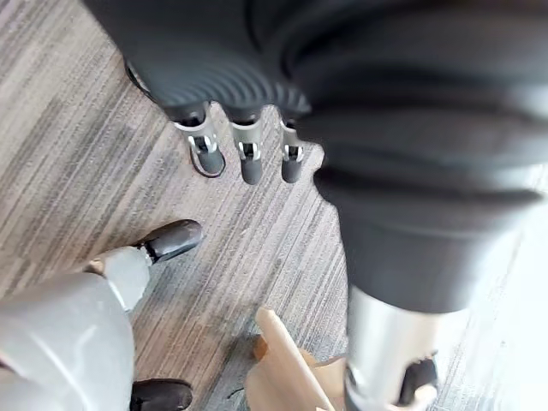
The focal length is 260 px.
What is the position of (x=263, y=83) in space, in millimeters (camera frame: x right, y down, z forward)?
(-5, -38, 76)

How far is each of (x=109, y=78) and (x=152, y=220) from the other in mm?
302

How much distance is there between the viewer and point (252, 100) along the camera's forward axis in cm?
8.8

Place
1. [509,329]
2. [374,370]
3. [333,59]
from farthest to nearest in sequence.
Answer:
[509,329]
[374,370]
[333,59]

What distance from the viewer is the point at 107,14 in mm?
65

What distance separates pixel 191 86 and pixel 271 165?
21.44 inches

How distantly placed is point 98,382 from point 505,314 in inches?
46.47

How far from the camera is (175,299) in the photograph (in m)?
0.577

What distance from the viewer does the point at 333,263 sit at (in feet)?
2.276

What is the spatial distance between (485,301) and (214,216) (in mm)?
925

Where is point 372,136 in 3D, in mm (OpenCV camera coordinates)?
(20, -17, 56)

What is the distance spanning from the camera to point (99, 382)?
215mm

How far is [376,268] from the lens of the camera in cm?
6.8

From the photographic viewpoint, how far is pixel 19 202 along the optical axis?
0.495 m

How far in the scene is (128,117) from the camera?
1.773ft

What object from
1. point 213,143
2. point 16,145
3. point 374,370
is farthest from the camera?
point 16,145

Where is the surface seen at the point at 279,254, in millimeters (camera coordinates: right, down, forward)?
(-5, 101, 643)

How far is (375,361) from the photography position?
81 mm

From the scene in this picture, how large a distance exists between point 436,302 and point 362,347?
2.9cm

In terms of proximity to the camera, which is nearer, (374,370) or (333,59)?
(333,59)

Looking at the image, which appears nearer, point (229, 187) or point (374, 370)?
point (374, 370)

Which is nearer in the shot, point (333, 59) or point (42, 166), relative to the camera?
point (333, 59)

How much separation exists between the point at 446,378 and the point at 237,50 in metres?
1.097
